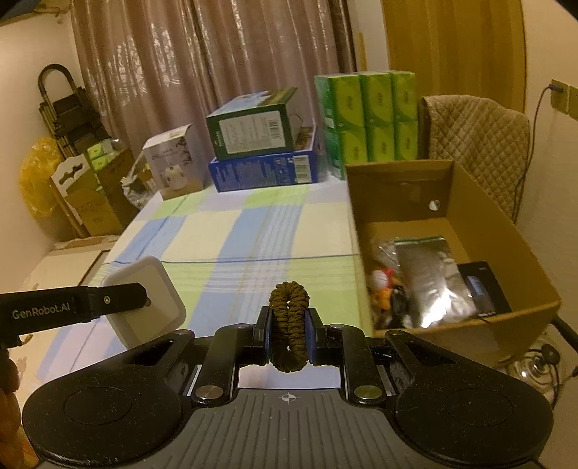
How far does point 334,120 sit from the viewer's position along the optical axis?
0.584 m

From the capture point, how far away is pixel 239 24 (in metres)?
1.191

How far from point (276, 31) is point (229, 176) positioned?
1141 mm

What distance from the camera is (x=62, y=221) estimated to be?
124.2 cm

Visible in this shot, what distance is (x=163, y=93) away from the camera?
1.483 m

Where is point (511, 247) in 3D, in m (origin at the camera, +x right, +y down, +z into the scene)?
(0.286, 0.012, 0.261)

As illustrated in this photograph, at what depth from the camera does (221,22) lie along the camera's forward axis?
1194 mm

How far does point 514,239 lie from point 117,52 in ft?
7.153

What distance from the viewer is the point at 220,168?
2.261 ft

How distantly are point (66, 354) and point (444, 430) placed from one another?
23.47 inches

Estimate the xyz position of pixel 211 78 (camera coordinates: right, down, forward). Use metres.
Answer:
(-0.464, -0.953, 1.406)

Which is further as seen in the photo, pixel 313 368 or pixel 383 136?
pixel 383 136

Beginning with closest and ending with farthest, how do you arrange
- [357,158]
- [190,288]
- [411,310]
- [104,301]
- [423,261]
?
[104,301] < [411,310] < [423,261] < [190,288] < [357,158]

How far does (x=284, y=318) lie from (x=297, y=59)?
1.581 metres

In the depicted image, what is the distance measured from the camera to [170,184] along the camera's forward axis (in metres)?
0.737

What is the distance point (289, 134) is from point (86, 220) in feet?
4.138

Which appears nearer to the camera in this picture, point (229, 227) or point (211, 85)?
point (229, 227)

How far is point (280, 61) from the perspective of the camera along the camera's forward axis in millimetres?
1351

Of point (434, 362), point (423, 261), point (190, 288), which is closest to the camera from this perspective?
point (434, 362)

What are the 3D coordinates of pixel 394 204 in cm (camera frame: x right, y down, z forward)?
(20.0, -5.9, 48.6)

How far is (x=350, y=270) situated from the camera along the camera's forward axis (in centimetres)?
43.6

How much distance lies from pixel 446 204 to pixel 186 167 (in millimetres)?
662
